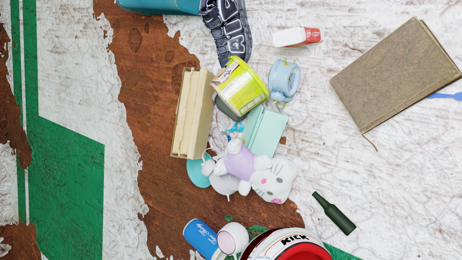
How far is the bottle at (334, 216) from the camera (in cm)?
79.5
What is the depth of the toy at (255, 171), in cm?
85.5
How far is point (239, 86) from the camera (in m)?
0.795
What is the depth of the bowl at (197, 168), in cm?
104.1
